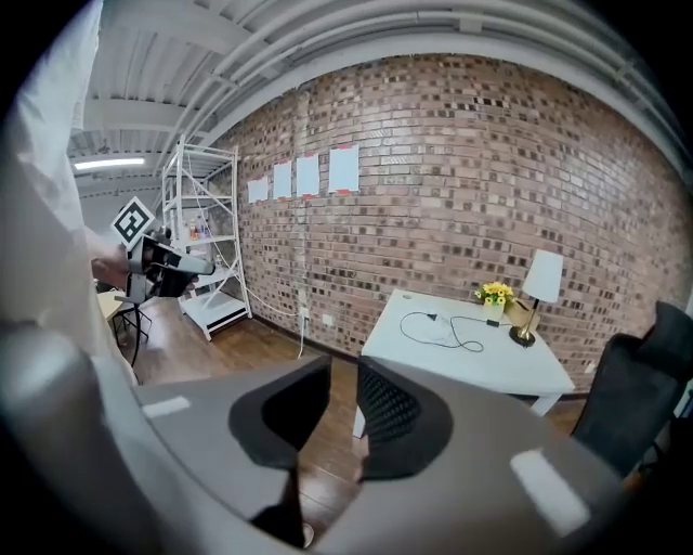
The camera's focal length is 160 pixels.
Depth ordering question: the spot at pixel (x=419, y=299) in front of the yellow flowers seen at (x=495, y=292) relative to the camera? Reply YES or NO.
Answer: NO
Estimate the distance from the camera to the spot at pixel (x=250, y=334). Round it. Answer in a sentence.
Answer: The distance from the camera to the spot at pixel (x=250, y=334) is 159 cm.
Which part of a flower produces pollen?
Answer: The anther
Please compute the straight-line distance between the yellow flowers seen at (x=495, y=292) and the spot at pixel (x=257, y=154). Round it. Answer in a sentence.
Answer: The straight-line distance between the yellow flowers seen at (x=495, y=292) and the spot at pixel (x=257, y=154) is 207 cm.
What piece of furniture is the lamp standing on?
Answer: The lamp is standing on the white desk.
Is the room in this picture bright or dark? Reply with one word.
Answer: Bright
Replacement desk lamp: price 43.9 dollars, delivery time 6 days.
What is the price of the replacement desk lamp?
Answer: The replacement desk lamp costs 43.9 dollars.
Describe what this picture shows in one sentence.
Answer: A wide-angle view past a gripper's two dark jaws shows a room with a brick wall, a white desk holding a lamp and flowers, a white shelving rack, and a black chair.
